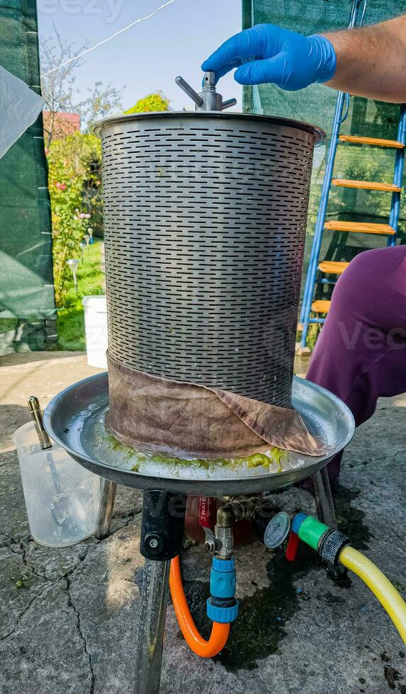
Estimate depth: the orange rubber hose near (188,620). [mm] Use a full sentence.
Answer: The orange rubber hose near (188,620) lies at roughly 873 mm from the camera.
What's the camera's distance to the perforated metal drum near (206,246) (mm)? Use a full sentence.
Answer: The depth of the perforated metal drum near (206,246) is 713 mm.
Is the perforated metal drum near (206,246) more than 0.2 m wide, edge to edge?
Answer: yes
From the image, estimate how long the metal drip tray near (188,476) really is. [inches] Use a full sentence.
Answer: At its longest, the metal drip tray near (188,476) measures roughly 15.7 in.
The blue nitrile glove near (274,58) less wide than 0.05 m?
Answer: no
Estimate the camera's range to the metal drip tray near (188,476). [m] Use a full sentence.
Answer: From where the picture was taken, the metal drip tray near (188,476) is about 0.724 m away.
